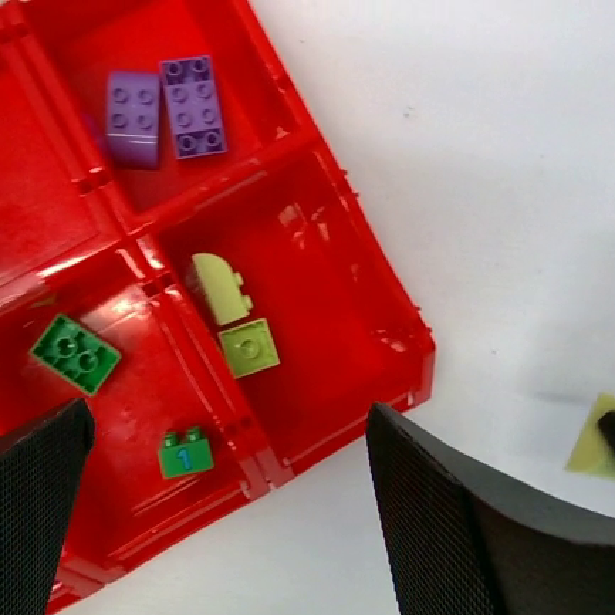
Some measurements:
(1) To tow the green brick at (x=68, y=348) farther from the purple brick at (x=188, y=78), which way should the robot drag it, right or left?
Solution: left
(2) After the wrist spins the camera half a turn around its viewing axis, where would the purple brick at (x=188, y=78) be relative to the green brick at (x=68, y=348): right or left?
Solution: left
